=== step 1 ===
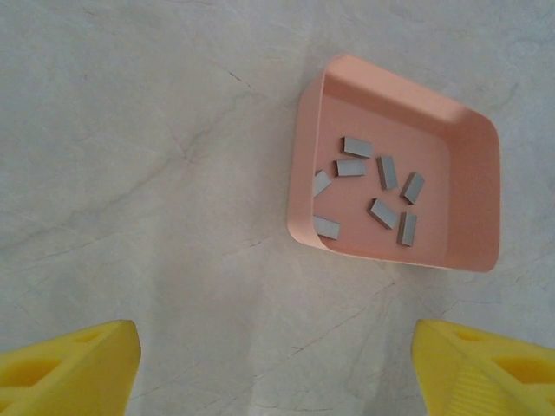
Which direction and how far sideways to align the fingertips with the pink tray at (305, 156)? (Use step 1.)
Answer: right 2.1 cm
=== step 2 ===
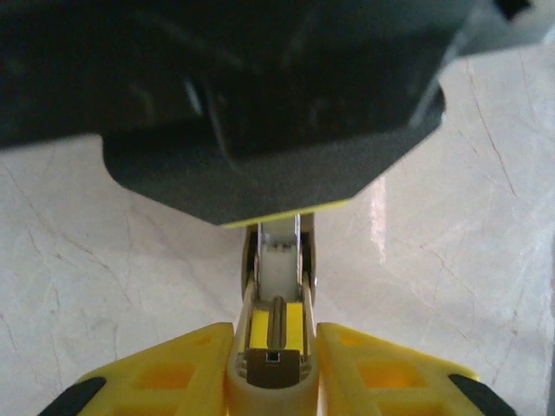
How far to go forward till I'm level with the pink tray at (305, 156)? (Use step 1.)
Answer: 14.3 cm
